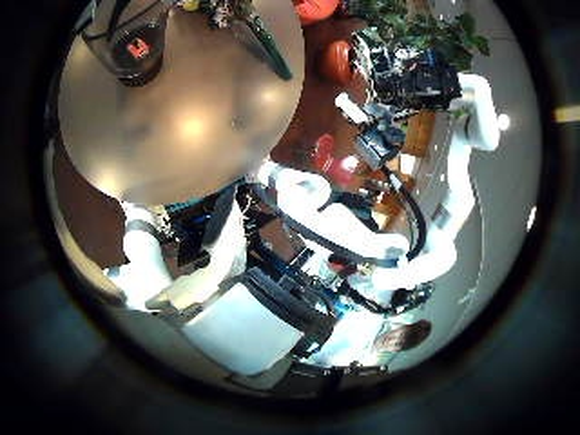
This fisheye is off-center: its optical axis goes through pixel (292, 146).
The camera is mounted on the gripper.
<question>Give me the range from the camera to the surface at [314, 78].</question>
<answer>1.90 meters</answer>
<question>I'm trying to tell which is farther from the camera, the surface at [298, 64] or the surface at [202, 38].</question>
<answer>The surface at [298, 64]</answer>
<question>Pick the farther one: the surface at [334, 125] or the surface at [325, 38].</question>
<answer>The surface at [334, 125]</answer>
